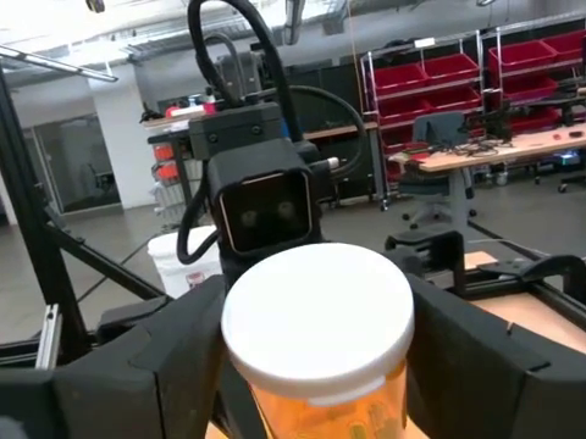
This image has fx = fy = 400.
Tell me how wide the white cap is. Approximately 4.2 centimeters
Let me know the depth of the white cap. Approximately 8.7 centimeters
